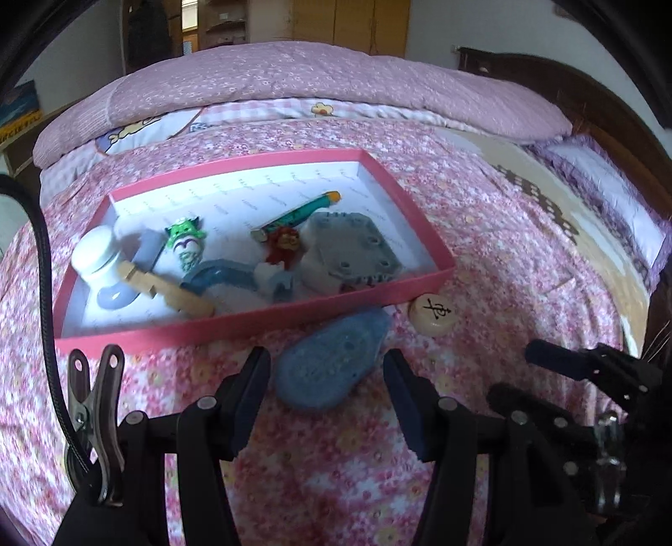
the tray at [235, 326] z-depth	12.9 centimetres
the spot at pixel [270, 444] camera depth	10.9 centimetres
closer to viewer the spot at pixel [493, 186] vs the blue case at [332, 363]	the blue case at [332, 363]
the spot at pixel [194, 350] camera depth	13.6 centimetres
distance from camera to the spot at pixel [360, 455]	10.9 centimetres
